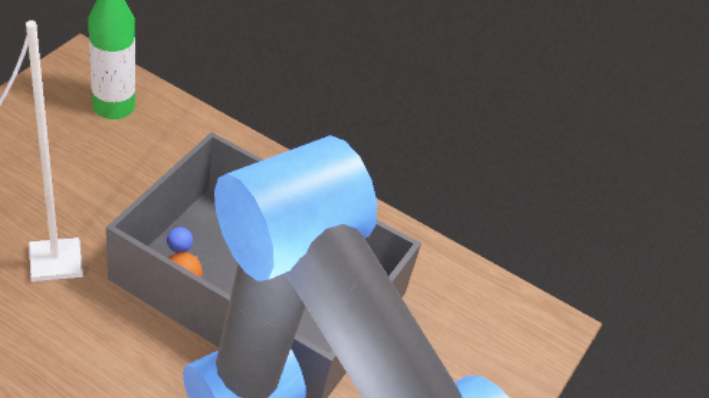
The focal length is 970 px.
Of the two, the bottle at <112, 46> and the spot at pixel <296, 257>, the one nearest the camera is the spot at pixel <296, 257>.
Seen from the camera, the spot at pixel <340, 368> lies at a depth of one hundred thirty-five centimetres.
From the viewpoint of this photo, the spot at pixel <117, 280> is one hundred forty-four centimetres away.
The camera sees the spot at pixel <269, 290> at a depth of ninety-eight centimetres.
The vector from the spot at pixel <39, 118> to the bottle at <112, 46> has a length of thirty-seven centimetres.
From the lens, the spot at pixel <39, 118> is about one hundred twenty-four centimetres away.
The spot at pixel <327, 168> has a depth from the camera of ninety-one centimetres.
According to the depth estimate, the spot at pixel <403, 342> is ninety centimetres from the camera.
